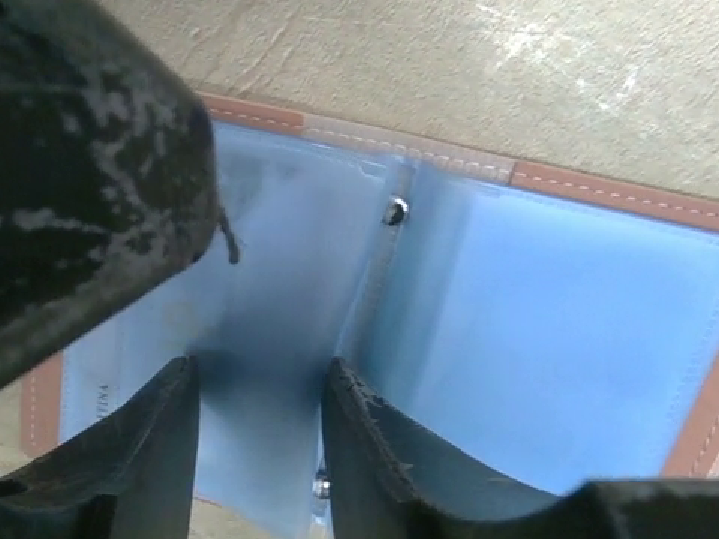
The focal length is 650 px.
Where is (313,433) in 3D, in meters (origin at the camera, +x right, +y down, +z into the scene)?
(-0.011, 0.038, 0.152)

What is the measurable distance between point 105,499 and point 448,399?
9.6 centimetres

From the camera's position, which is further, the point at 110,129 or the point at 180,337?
the point at 180,337

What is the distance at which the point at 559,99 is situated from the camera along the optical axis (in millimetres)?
133

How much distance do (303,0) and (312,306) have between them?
6.3 cm

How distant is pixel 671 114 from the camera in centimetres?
13.3

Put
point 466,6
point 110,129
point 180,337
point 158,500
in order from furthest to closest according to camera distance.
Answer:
point 180,337
point 466,6
point 158,500
point 110,129

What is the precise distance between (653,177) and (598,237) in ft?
0.052

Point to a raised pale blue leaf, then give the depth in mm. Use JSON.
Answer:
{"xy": [267, 315], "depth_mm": 144}

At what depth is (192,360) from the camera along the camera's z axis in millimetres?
135

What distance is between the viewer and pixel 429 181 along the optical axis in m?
0.137

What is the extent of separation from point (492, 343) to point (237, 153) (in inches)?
2.65

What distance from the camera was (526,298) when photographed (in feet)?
0.460

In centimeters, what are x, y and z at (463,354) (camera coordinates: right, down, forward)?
(2.2, 1.8, 14.5)

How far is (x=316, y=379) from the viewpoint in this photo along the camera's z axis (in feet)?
0.485

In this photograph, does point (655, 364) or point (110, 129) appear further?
point (655, 364)

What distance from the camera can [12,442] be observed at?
0.554 feet

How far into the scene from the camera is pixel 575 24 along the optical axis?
0.422ft
